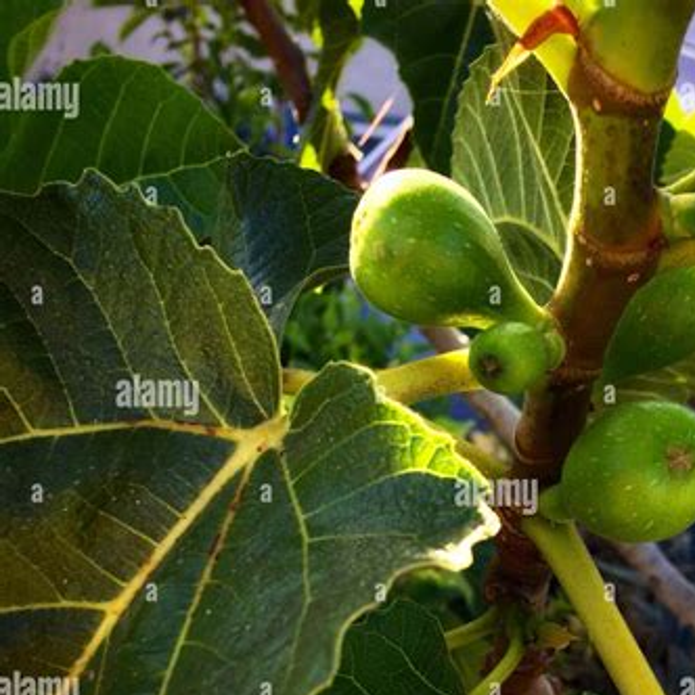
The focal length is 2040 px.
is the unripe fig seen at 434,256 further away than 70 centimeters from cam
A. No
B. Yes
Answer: A. No
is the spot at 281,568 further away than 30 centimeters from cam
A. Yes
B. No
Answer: A. Yes
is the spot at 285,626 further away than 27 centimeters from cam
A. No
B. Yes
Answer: B. Yes
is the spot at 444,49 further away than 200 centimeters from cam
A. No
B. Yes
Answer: A. No
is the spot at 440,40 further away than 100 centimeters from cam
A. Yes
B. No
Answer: B. No
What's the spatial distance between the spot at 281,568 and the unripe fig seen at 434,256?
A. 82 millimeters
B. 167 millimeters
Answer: A. 82 millimeters
